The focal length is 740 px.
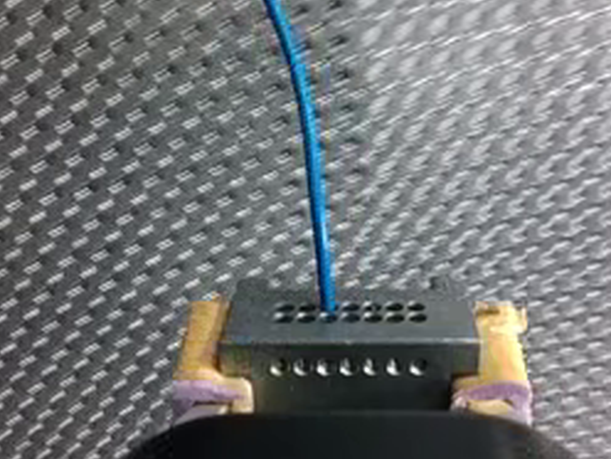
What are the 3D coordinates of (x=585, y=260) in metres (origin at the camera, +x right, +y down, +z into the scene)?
(0.186, 0.020, 0.485)

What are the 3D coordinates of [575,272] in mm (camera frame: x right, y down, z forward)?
(180, 29, 488)

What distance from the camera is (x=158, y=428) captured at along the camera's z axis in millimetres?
509

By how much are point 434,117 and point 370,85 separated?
4.4cm

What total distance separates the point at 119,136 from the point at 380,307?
34.7 cm

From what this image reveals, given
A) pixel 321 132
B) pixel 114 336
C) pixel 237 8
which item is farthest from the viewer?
pixel 114 336

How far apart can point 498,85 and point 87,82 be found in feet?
0.789

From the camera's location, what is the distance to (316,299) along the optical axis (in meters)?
0.124

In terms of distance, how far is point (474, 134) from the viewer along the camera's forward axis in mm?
452

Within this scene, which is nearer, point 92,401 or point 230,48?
point 230,48

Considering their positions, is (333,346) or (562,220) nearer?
(333,346)

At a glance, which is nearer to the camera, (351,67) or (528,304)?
(351,67)

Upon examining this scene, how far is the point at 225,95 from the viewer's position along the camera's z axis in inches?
17.13

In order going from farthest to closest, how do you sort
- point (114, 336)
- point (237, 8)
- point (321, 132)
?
point (114, 336)
point (321, 132)
point (237, 8)

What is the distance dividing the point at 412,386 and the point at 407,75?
1.129 feet

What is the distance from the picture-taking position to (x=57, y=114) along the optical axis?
1.425 feet

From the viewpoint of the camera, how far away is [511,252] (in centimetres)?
48.0

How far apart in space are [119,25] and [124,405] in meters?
0.245

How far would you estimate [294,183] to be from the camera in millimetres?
459

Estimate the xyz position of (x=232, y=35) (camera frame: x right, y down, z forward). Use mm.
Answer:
(-41, -110, 424)

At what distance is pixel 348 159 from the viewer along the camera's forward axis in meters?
0.452

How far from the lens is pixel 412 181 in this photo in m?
0.460

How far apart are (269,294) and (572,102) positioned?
37.4 cm
